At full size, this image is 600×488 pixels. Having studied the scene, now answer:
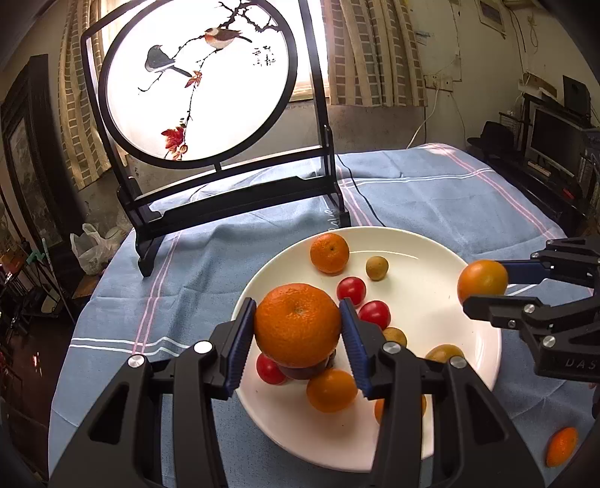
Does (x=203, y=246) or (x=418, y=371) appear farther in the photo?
(x=203, y=246)

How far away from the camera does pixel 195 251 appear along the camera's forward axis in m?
0.346

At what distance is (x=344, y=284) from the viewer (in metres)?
0.219

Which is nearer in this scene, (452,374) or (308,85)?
(452,374)

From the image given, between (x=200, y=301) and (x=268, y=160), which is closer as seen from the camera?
(x=200, y=301)

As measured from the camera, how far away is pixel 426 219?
323 millimetres

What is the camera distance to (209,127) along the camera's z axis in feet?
0.930

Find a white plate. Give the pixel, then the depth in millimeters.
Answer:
[442,248], 226 millimeters

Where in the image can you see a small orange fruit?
[561, 447]

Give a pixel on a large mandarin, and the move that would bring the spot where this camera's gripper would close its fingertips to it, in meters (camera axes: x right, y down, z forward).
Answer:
(298, 325), offset (0.001, 0.000, -0.033)

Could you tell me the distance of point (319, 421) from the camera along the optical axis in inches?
5.61

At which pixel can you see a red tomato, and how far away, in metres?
(270, 370), 0.162 metres

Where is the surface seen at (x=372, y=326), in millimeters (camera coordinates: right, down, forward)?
(33, 35, 93)

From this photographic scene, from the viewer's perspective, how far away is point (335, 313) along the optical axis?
0.106 m

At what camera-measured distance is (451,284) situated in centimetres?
20.9

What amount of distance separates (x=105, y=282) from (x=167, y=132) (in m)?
0.284

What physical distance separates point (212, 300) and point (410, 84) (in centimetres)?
99.5

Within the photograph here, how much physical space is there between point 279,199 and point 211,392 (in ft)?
1.085

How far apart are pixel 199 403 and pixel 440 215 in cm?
39.4

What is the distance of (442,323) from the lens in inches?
7.39

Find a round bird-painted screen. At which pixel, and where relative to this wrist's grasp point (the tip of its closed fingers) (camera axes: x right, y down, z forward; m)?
[195, 79], offset (-0.140, -0.266, 0.103)

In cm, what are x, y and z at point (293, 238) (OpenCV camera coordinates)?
(-0.4, -1.2, 34.4)
